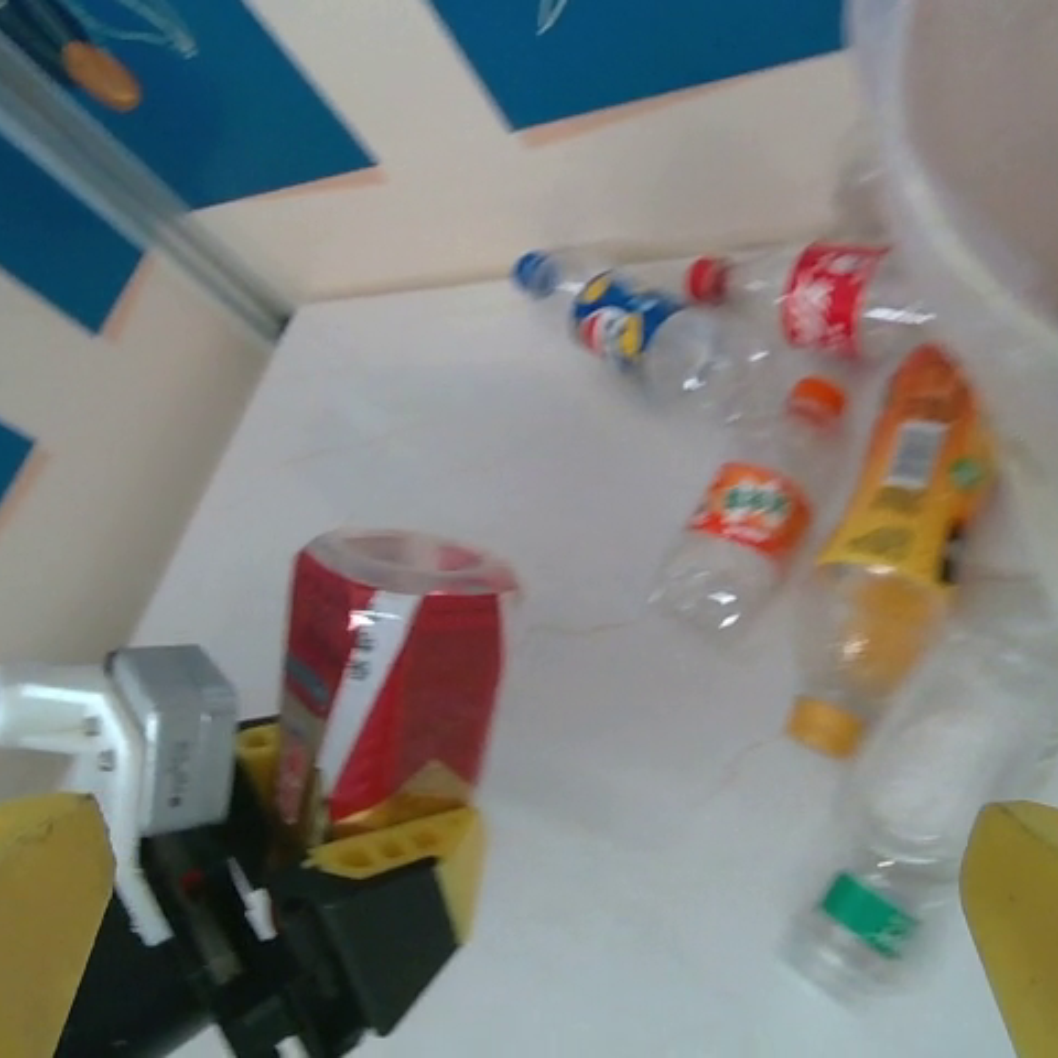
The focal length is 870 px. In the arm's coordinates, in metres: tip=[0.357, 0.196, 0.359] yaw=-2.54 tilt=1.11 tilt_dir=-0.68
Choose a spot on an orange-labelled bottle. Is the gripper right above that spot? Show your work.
Orange-labelled bottle: pixel (746, 519)
Where the gripper would land: (944, 1014)
Offset right in the picture ≈ -0.036 m
Offset up in the picture ≈ 0.216 m
Picture right, in the arm's axes = (cos(yaw), sin(yaw)) = (cos(-2.54), sin(-2.54)) = (-0.824, -0.566)
Picture up, in the arm's axes = (-sin(yaw), cos(yaw)) = (0.566, -0.824)
Move = offset right * picture right + offset up * picture up = -0.036 * (-0.824, -0.566) + 0.216 * (0.566, -0.824) = (0.152, -0.158) m
Target = tip + move = (0.357, 0.196) + (0.152, -0.158) = (0.509, 0.038) m
Length of the move = sqrt(0.152^2 + (-0.158)^2) = 0.219 m
Lined up (within 0.02 m)? 0.219 >= 0.02, so no
